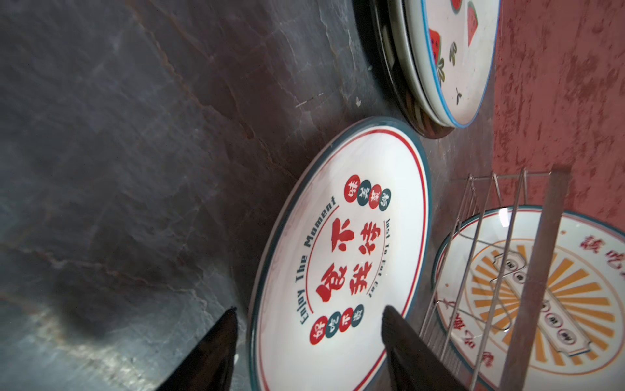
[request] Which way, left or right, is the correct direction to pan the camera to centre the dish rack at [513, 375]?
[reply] right
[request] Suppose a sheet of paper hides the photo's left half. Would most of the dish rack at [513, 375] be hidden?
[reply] no
